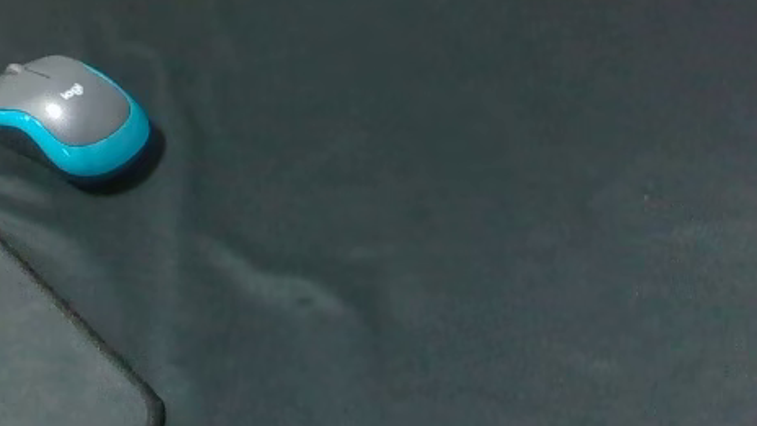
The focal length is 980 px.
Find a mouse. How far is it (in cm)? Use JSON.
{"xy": [64, 113], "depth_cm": 46.5}
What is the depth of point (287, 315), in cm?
43.3
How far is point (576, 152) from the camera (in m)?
0.49
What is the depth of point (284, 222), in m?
0.47
